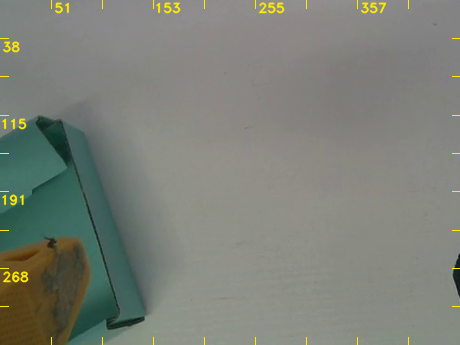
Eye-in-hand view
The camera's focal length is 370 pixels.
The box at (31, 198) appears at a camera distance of 28.2 centimetres.
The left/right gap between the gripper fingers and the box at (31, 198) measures 18.5 centimetres left.
